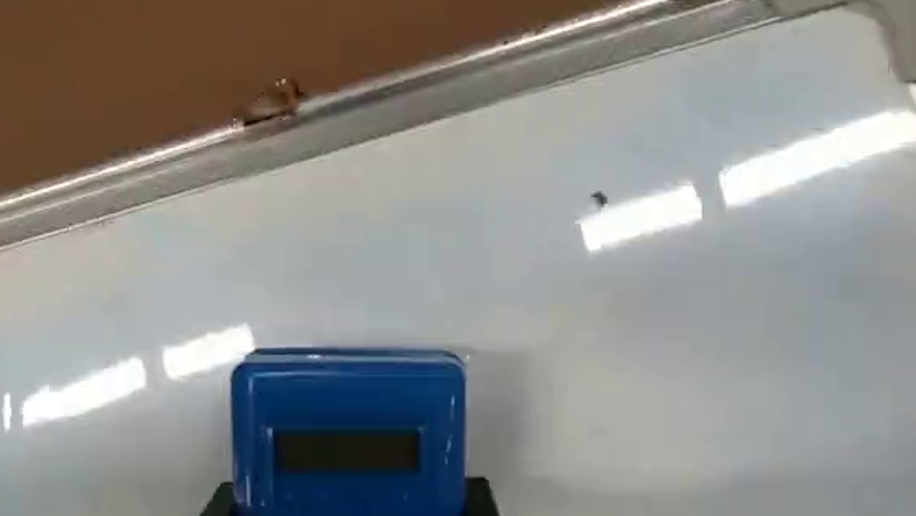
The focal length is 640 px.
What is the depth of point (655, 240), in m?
0.162
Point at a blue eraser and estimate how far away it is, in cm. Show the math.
Pixel: (348, 447)
Endpoints: (238, 509), (460, 509)
Apparent size = 460 - 238 = 222 px
Physical size ≈ 4.6 cm
Depth = focal length · physical size / apparent size = 640 · 4.6 / 222 = 13.3 cm
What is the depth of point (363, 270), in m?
0.175
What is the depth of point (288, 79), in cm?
18.7
